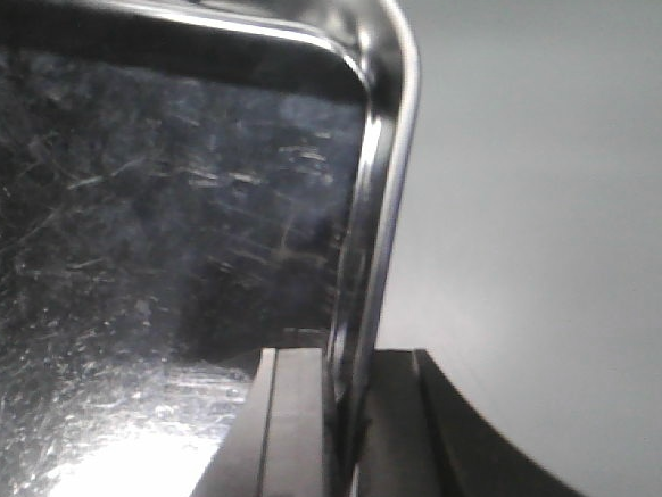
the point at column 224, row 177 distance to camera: 16.1 centimeters.
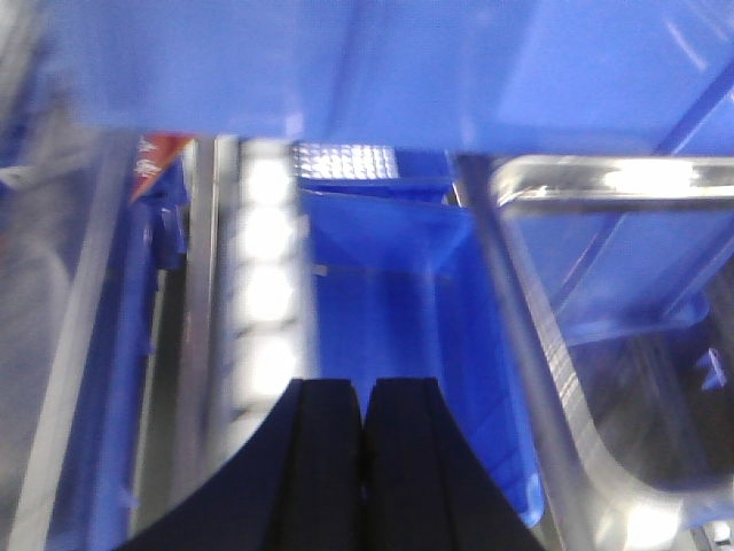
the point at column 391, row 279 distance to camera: 96.6 centimeters.
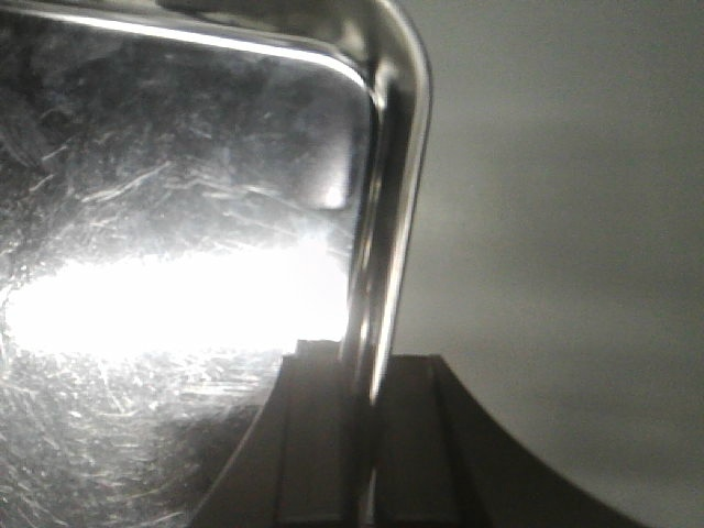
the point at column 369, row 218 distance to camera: 15.4 centimeters.
